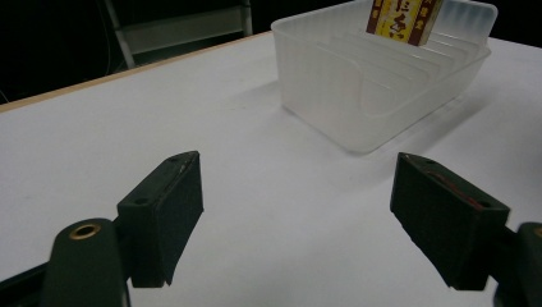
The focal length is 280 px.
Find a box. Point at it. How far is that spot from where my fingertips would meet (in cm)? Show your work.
Where the fingertips would meet: at (294, 172), depth ≈ 11.4 cm
Box: at (341, 99), depth ≈ 23.9 cm
Forward = object depth - fingertip depth = 23.9 - 11.4 = 12.5 cm
Right of the fingertips ≈ 5.1 cm
Down from the fingertips ≈ -5.4 cm
Total distance = √(forward² + right² + down²) = √(12.5² + 5.1² + (-5.4)²) = 14.5 cm
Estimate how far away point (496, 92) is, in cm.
35.1
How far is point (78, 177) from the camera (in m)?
0.256
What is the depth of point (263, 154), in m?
0.273
